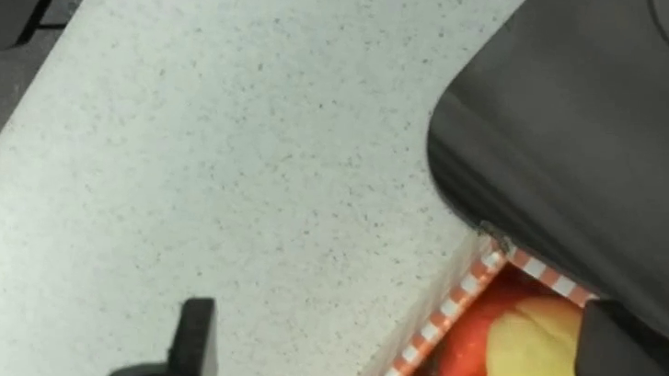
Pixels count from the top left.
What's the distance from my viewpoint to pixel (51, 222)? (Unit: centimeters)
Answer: 33.6 cm
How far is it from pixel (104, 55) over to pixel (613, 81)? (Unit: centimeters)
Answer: 22.0 cm
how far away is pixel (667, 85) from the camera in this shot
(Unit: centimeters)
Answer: 28.8 cm
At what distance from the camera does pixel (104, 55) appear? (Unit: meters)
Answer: 0.309 m
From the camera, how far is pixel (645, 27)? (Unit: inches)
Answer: 11.1 in
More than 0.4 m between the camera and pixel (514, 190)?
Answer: no
